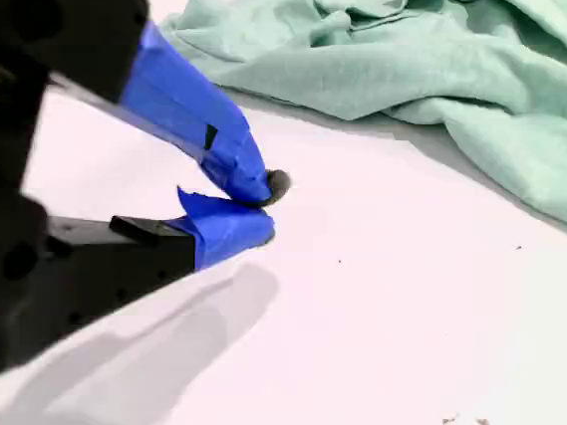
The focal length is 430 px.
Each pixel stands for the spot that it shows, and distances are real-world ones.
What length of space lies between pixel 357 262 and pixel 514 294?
0.158 ft

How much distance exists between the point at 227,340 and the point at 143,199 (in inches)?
3.05

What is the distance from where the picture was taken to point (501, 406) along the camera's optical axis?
104 millimetres

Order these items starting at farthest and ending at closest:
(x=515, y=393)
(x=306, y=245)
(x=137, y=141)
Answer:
1. (x=137, y=141)
2. (x=306, y=245)
3. (x=515, y=393)

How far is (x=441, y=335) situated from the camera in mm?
119

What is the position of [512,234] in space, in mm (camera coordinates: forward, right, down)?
(141, 78, 8)

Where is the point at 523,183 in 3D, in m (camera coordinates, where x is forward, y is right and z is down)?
(0.149, 0.086, -0.011)

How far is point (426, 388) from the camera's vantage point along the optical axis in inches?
4.32

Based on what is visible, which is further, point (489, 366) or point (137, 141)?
point (137, 141)

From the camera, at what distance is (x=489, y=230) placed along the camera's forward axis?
0.470 ft

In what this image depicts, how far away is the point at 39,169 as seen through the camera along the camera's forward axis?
0.642 ft

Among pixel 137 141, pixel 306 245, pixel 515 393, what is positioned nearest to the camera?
pixel 515 393

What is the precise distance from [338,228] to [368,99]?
73 mm

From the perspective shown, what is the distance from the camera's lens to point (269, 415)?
111 mm

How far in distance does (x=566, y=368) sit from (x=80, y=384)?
0.13 meters

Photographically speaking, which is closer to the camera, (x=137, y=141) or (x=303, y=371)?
(x=303, y=371)

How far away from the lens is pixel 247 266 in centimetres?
14.5

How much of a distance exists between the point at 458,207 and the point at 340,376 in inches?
3.13

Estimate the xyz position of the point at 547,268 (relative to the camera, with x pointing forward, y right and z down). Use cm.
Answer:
(13.0, 8.2, 1.9)

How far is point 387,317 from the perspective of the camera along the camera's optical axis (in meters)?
0.13

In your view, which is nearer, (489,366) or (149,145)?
(489,366)

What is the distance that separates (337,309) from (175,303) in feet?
0.17

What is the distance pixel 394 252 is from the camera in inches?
5.58
